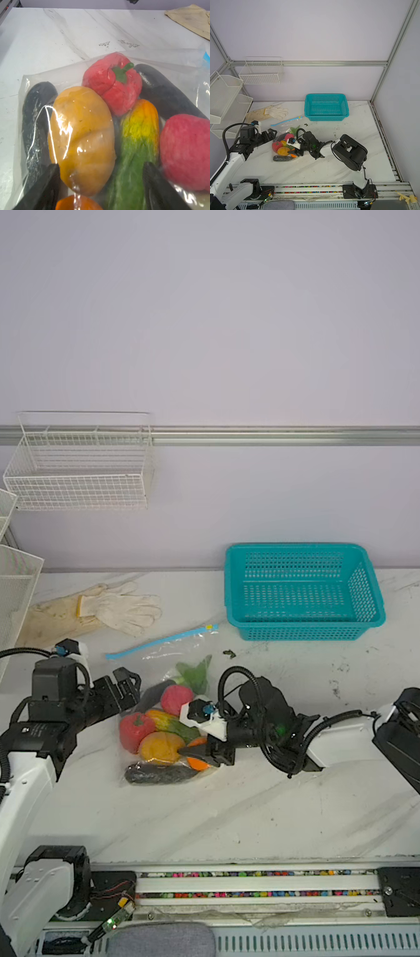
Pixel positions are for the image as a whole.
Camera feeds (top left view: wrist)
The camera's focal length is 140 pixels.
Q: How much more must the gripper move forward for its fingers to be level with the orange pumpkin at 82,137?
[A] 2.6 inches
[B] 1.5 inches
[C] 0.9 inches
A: C
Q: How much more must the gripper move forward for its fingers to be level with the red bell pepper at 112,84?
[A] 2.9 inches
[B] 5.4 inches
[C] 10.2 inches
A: A
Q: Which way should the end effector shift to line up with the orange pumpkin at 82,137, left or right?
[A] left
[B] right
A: A
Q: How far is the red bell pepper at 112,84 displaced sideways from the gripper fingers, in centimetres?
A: 1.5 centimetres to the right.
